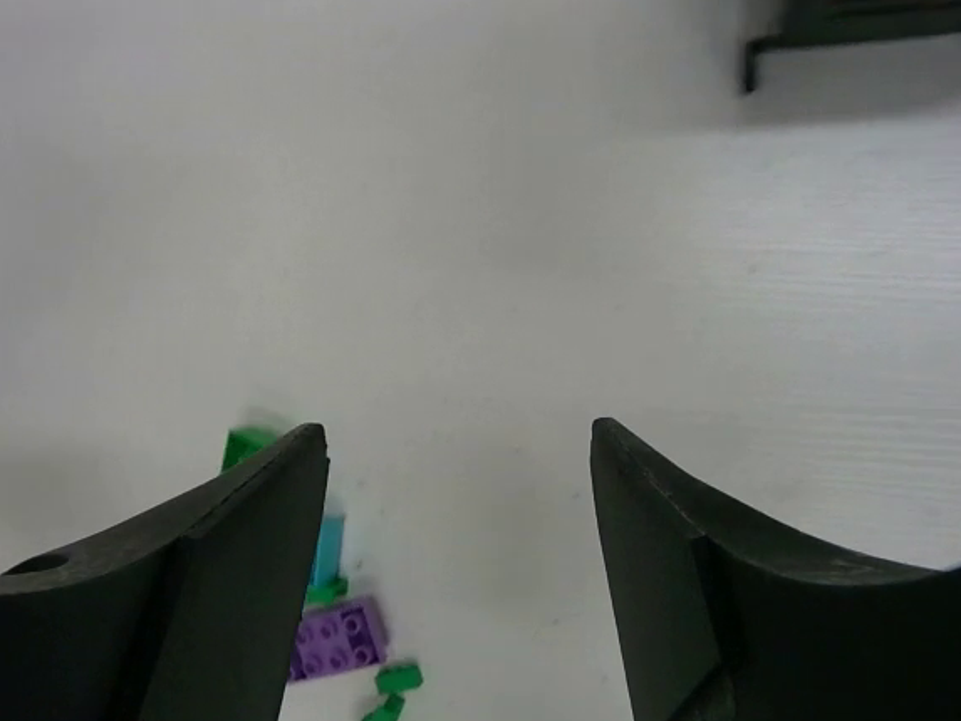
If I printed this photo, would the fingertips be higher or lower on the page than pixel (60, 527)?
Higher.

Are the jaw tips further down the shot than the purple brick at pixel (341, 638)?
No.

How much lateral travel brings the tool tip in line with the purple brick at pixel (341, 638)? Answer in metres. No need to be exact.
Left: 0.07 m.

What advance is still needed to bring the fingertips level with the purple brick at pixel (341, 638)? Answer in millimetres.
About 24 mm.

